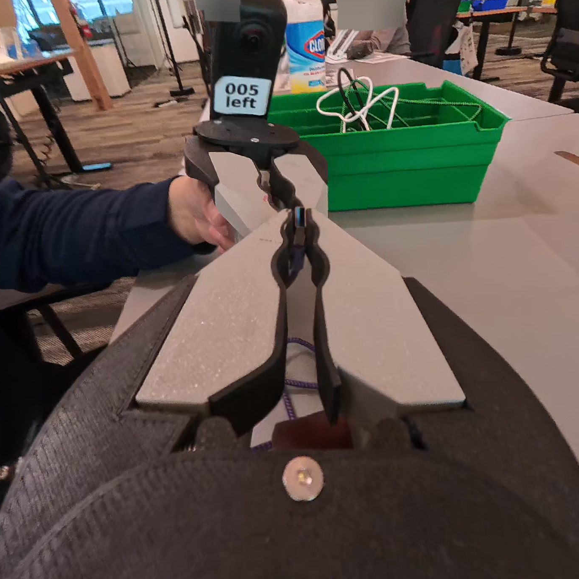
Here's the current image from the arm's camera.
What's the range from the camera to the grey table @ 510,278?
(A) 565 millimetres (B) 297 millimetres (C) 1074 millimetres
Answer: B
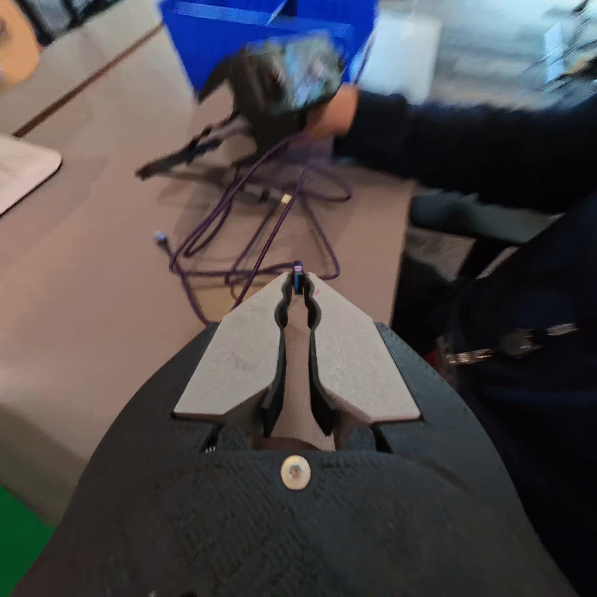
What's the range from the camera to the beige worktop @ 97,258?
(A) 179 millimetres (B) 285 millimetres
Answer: B
